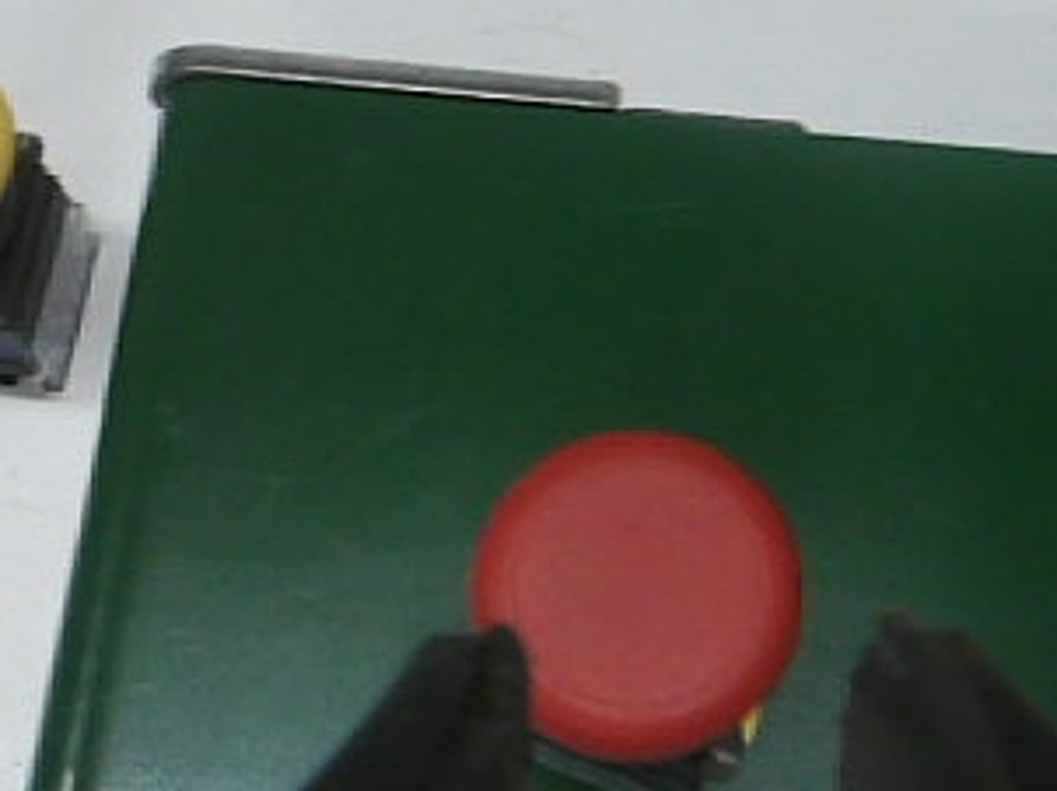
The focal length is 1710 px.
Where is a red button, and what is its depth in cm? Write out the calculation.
Position in the image: (638, 558)
Edges: (563, 448), (723, 732)
Apparent size = √((723 - 563)² + (732 - 448)²) = 326 px
Actual size ≈ 4.0 cm
Depth = focal length × actual size / apparent size = 1710 × 4.0 / 326 = 21.0 cm
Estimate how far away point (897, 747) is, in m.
0.116
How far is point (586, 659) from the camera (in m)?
0.206
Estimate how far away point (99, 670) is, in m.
0.258
